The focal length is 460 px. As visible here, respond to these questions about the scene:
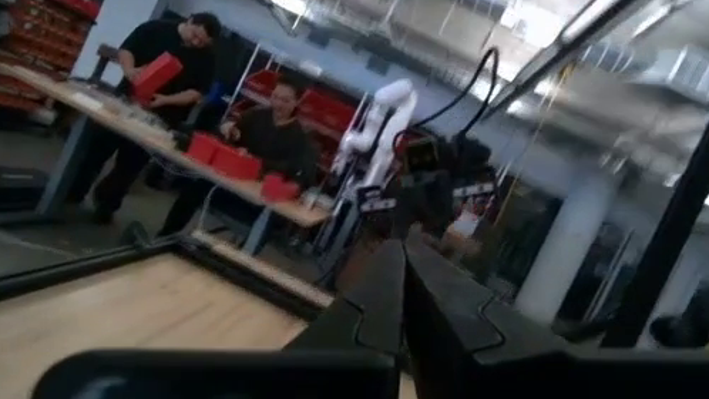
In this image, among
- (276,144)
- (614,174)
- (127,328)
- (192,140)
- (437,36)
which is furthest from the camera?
(614,174)

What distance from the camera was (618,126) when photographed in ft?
14.443

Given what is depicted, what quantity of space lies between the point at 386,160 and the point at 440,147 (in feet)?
6.489

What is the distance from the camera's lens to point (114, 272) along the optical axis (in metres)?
0.632

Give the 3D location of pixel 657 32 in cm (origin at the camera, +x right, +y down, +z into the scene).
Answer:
(213.9, -118.3, 313.9)

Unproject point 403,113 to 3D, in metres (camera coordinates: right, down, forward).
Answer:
(0.280, -0.490, 2.597)

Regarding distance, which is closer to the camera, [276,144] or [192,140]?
[192,140]

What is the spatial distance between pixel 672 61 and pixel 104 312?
149.05 inches

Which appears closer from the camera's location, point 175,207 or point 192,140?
point 192,140

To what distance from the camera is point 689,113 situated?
153.39 inches

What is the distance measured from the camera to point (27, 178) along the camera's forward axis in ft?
9.027

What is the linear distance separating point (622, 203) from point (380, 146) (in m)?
3.093

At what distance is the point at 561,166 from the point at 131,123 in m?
3.822

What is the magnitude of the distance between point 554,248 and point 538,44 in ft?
6.516

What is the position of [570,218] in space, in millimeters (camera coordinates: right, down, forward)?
(2120, 187, 4468)

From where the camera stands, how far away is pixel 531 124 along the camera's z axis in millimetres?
4519

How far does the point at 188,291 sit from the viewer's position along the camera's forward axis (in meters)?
0.684

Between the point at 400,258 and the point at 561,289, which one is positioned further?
the point at 561,289

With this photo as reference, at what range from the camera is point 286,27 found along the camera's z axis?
4784 mm

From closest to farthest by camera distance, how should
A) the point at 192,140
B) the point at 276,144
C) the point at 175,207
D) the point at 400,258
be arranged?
the point at 400,258 → the point at 192,140 → the point at 276,144 → the point at 175,207

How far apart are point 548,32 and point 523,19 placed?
22.3 cm

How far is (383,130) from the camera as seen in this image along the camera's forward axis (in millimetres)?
2599

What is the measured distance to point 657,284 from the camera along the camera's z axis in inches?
27.61
